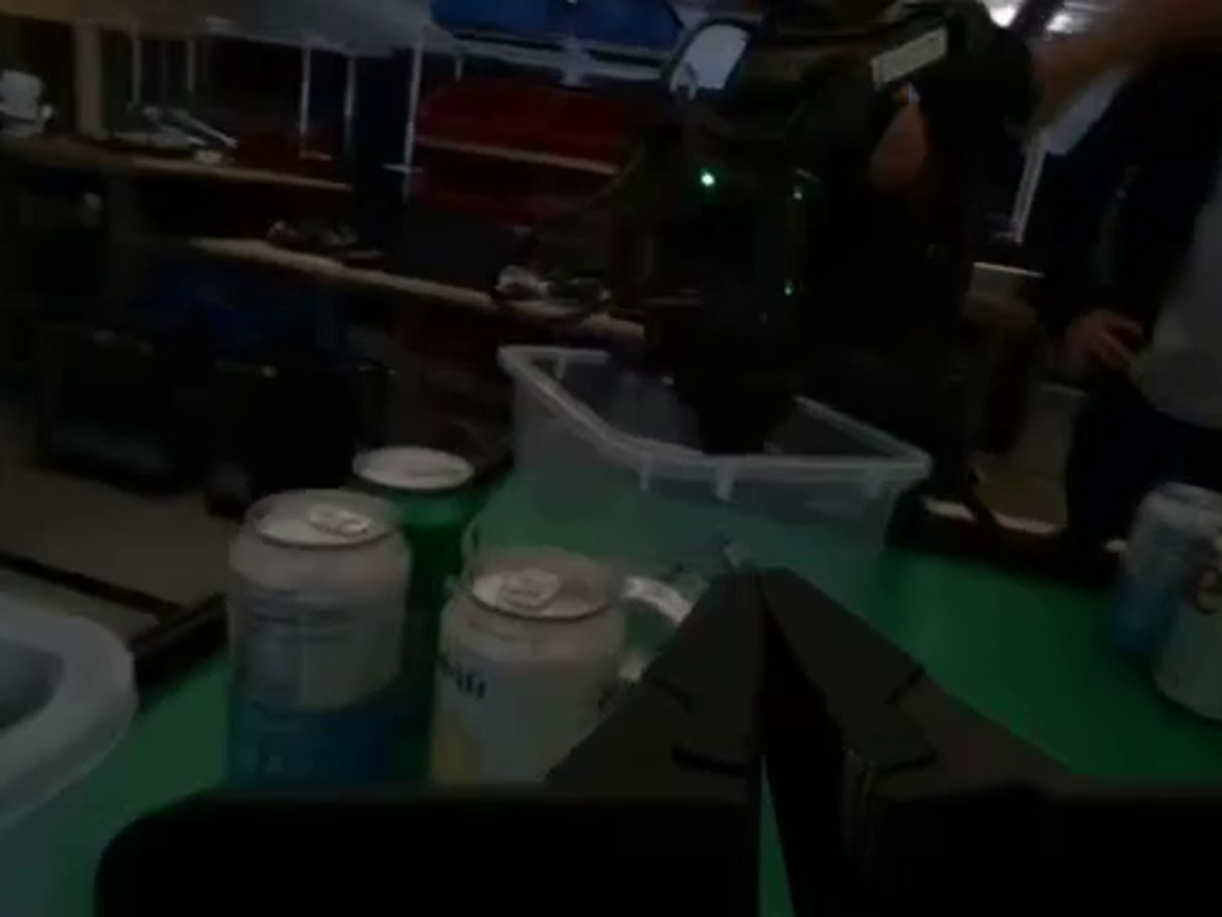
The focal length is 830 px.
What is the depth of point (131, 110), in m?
3.56
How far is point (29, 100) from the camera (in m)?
3.11
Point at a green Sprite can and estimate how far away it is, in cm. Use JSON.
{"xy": [423, 480], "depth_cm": 36.7}
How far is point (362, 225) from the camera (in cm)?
323.0
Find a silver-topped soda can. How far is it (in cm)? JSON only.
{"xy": [530, 632], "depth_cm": 26.3}
